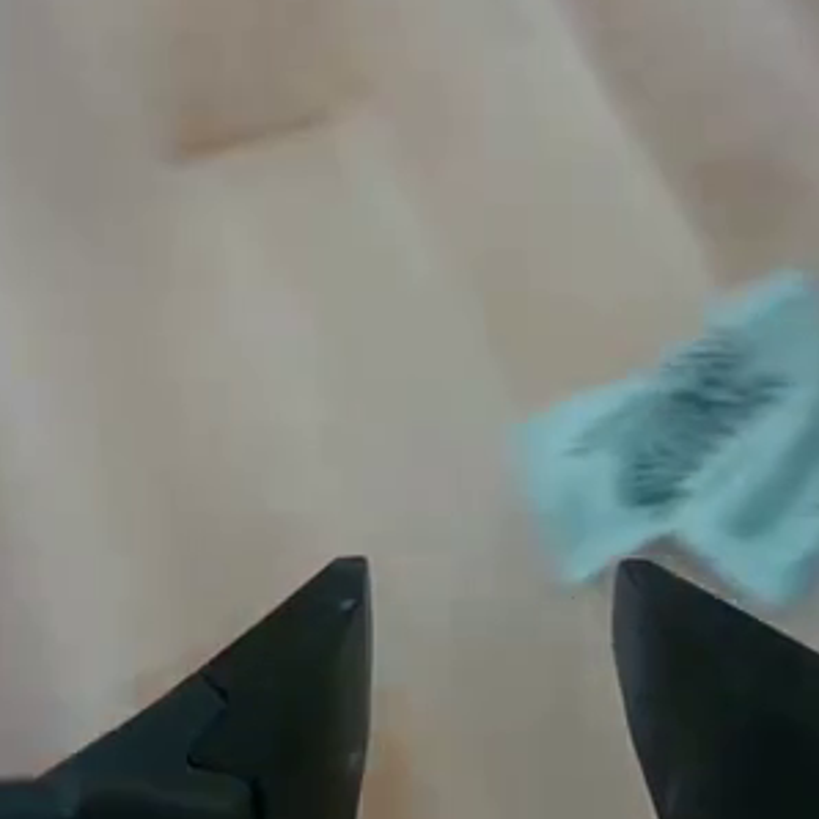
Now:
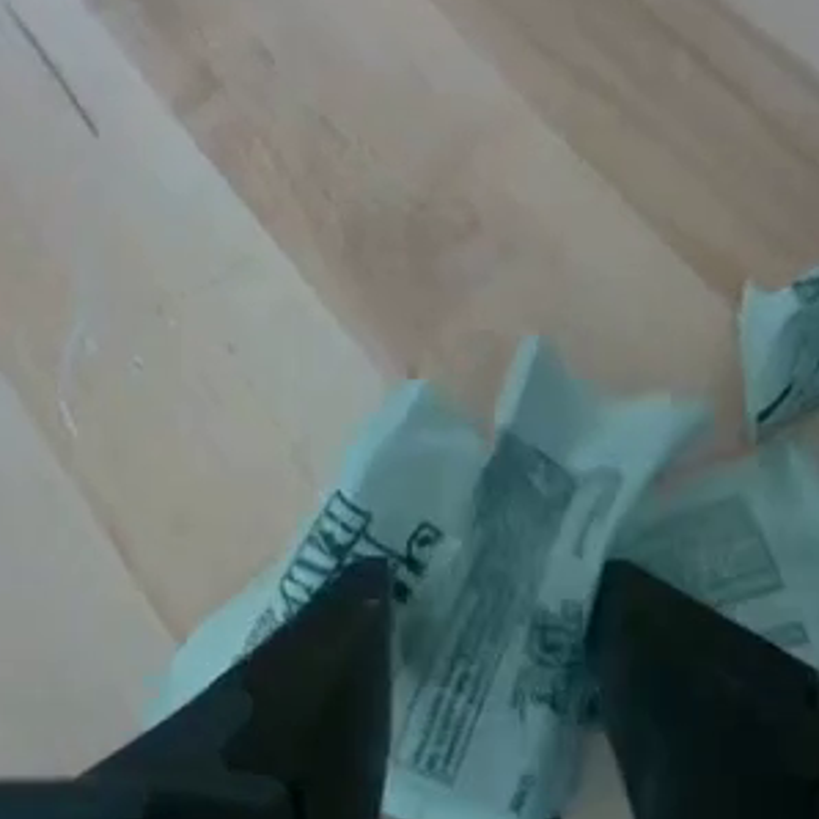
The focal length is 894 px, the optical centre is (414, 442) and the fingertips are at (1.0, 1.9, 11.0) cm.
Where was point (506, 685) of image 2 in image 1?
[815, 490]
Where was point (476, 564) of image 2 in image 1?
[818, 409]
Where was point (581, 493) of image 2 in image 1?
out of view
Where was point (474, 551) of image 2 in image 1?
out of view
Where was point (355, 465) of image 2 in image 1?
[738, 314]
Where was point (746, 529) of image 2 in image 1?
out of view
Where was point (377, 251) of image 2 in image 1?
[719, 183]
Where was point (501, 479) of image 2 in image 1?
out of view
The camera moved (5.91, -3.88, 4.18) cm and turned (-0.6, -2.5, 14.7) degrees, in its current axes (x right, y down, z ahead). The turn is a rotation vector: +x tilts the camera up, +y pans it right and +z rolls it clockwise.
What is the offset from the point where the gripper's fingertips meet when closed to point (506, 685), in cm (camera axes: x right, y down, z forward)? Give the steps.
Match in image 1: (815, 490)
Lens distortion: small
Without the rotation = (815, 490) rotated by (0.6, 2.5, -14.7) degrees = (860, 371)
Parallax in x = 860 - 506 = 354 px
Pixels from centre = 860 - 414 = 446 px
Depth = (focal length · move right - pixels from centre · move ahead) / parallax = (894 · 5.91 - 446 · 4.18) / 354 = (5283.54 - 1864.28) / 354 = 3419.26 / 354 = 9.7 cm
Right of the camera = (x - centre x) · depth / focal length = (506 - 414) · 9.7 / 894 = 1.0 cm
Down from the camera = (y - centre y) · depth / focal length = (685 - 442) · 9.7 / 894 = 2.6 cm
From the fingertips = (right, down, depth) - fingertips = (1.0, 2.6, 9.7) - (1.0, 1.9, 11.0) = (0.0, 0.7, -1.3) cm
Between the fingers? yes
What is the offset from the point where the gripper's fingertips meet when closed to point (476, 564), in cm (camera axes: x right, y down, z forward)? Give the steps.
Match in image 1: (818, 409)
Lens distortion: small
Without the rotation = (818, 409) rotated by (0.6, 2.5, -14.7) degrees = (843, 290)
Parallax in x = 843 - 476 = 367 px
Pixels from centre = 843 - 414 = 429 px
Depth = (focal length · move right - pixels from centre · move ahead) / parallax = (894 · 5.91 - 429 · 4.18) / 367 = (5283.54 - 1793.22) / 367 = 3490.32 / 367 = 9.5 cm
Right of the camera = (x - centre x) · depth / focal length = (476 - 414) · 9.5 / 894 = 0.7 cm
Down from the camera = (y - centre y) · depth / focal length = (564 - 442) · 9.5 / 894 = 1.3 cm
From the fingertips = (right, down, depth) - fingertips = (0.7, 1.3, 9.5) - (1.0, 1.9, 11.0) = (-0.3, -0.6, -1.5) cm
Between the fingers? maybe
